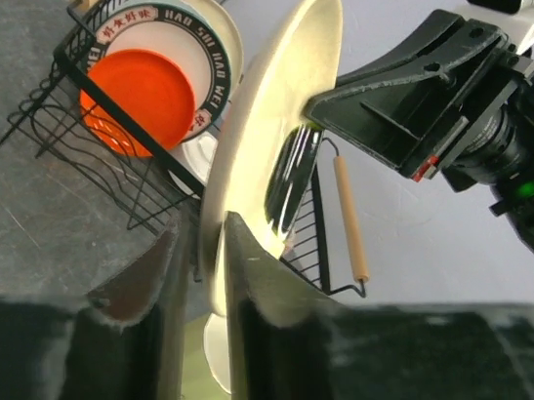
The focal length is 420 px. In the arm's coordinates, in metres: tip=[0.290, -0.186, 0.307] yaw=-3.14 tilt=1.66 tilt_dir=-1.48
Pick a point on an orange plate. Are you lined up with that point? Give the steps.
Orange plate: pixel (137, 75)
Where the gripper would land if lowered vertically: left of the picture
Gap right in the picture ~ 0.055 m
Gap up in the picture ~ 0.380 m
Picture right, in the arm's axes = (cos(yaw), sin(yaw)) = (cos(-3.14), sin(-3.14)) = (-1.000, -0.002)
Picture up, in the arm's axes = (-sin(yaw), cos(yaw)) = (0.002, -1.000)
Move = gap right * picture right + gap up * picture up = 0.055 * (-1.000, -0.002) + 0.380 * (0.002, -1.000) = (-0.054, -0.380) m
Target = tip + move = (0.290, -0.186) + (-0.054, -0.380) = (0.236, -0.566) m
Length of the move = sqrt((-0.054)**2 + (-0.380)**2) = 0.384 m
Lined up (within 0.02 m)? 0.384 >= 0.02, so no
